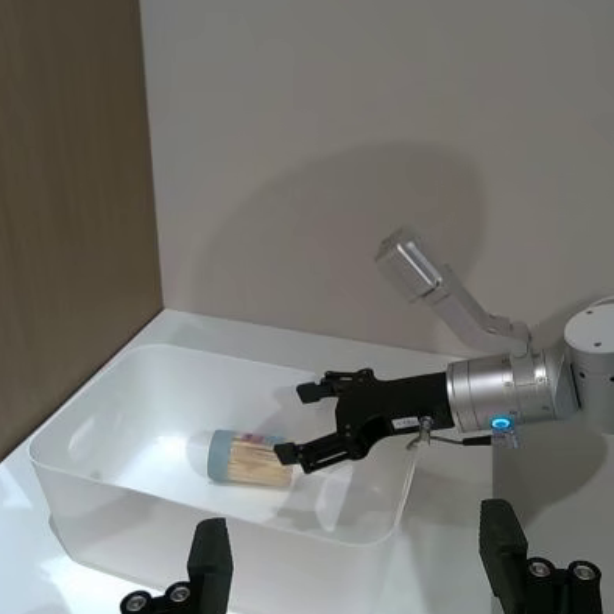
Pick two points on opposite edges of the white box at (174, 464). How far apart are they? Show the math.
Real size ≈ 33.0 cm
Opposite edges: (41, 428), (397, 525)
Size in the image = √((397 - 41)² + (525 - 428)²) = 369 px
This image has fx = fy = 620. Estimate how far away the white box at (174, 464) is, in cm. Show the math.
Distance from the camera = focal length × real size / size in the image = 620 × 33.0 / 369 = 55.4 cm
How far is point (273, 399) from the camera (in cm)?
62.5
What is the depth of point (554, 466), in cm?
91.9
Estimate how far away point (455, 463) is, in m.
0.677
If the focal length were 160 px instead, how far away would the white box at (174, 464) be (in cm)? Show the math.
Distance from the camera = focal length × real size / size in the image = 160 × 33.0 / 369 = 14.3 cm
